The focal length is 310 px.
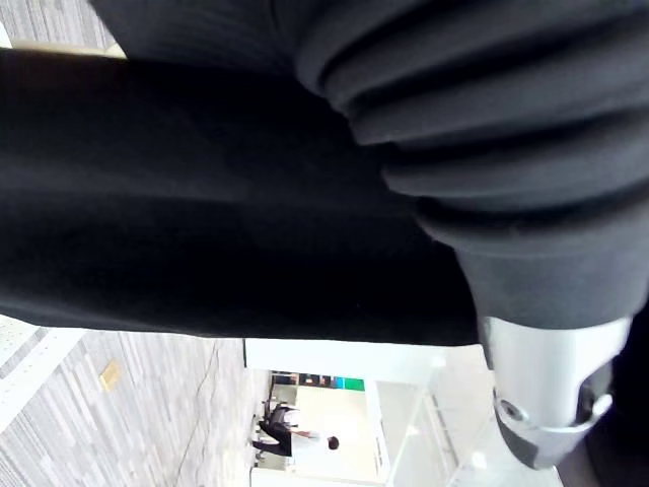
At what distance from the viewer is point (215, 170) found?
104 mm

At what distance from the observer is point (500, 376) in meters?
0.134

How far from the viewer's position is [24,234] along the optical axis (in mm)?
122

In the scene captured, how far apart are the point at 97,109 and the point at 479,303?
0.143m

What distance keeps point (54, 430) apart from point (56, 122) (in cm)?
132.2

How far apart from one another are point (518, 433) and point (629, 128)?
145mm

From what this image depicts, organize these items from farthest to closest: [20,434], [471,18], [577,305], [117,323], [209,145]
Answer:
[20,434] > [117,323] > [209,145] > [577,305] > [471,18]

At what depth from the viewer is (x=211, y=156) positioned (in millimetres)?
102

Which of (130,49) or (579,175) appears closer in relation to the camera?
(579,175)

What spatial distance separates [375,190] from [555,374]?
0.325 feet

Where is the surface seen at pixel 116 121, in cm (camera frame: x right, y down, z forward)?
(-8.0, -4.9, 11.4)

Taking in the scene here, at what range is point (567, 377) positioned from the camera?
0.117 metres

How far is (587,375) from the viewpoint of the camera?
11.9 centimetres

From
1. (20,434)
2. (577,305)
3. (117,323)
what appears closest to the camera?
(577,305)

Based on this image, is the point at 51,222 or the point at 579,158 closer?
the point at 579,158

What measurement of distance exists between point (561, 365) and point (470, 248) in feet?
0.283

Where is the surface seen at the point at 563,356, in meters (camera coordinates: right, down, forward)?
(0.085, 0.038, 0.113)

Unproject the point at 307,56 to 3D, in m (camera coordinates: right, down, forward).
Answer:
(-0.005, -0.038, 0.059)

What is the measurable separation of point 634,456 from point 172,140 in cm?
26.7

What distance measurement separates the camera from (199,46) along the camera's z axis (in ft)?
0.290

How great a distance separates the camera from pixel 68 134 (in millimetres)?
108

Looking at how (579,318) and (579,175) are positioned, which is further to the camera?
(579,318)

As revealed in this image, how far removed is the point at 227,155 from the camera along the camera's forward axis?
101mm
